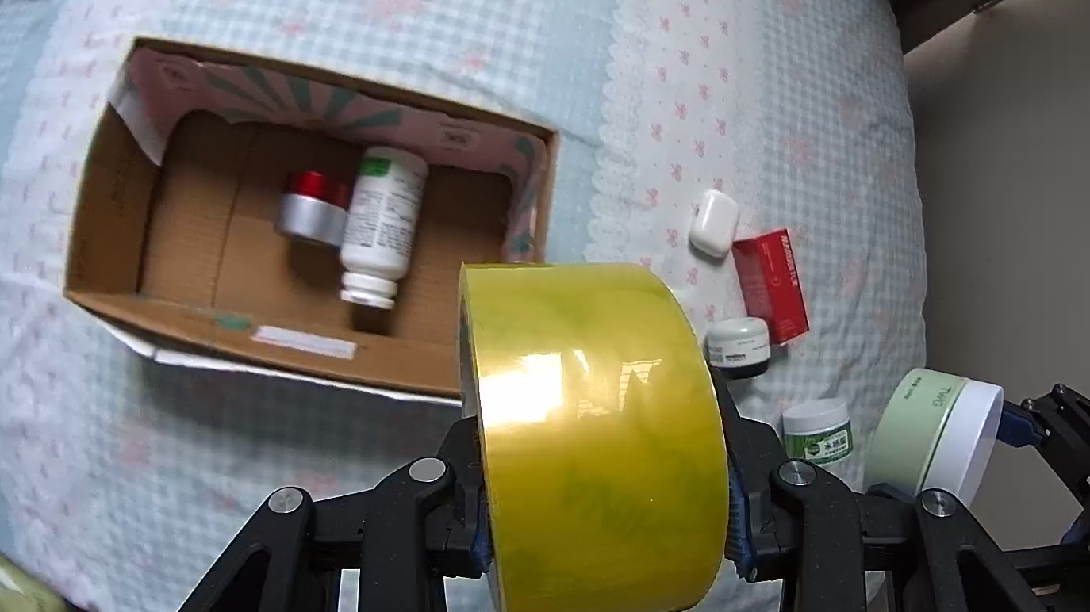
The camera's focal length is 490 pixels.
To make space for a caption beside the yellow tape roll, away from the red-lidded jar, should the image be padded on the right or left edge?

right

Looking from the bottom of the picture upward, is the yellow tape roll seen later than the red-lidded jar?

no

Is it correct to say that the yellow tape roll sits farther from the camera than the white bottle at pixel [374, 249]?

no

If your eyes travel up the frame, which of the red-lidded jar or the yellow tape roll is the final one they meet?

the red-lidded jar

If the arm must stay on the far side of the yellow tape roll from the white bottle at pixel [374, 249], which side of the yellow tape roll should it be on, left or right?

right

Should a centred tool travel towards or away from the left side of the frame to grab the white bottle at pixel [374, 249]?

towards

